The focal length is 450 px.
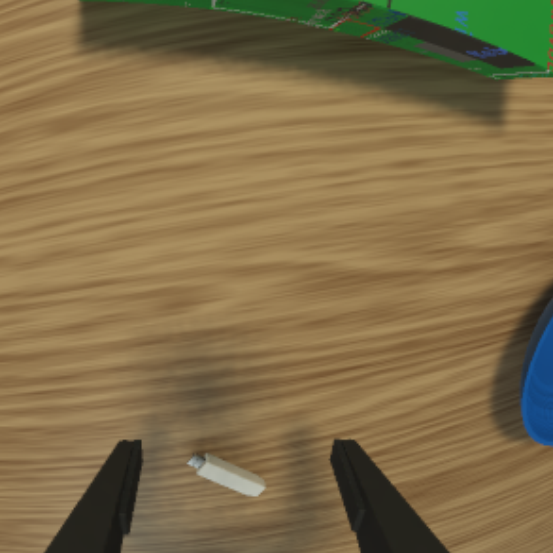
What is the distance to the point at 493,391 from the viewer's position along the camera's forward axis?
24.6 cm

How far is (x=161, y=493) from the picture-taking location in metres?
0.231

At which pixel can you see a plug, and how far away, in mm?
(227,474), 222 mm

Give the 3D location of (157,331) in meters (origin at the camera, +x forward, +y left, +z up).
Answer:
(0.197, 0.053, -0.025)

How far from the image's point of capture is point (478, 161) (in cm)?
19.6

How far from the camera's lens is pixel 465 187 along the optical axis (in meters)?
0.199

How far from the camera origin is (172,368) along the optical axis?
205mm

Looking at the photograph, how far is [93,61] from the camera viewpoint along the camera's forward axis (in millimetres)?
154

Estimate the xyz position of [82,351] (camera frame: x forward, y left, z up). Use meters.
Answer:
(0.194, 0.090, -0.036)

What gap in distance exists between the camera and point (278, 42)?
0.165 meters

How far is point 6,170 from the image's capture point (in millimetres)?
161
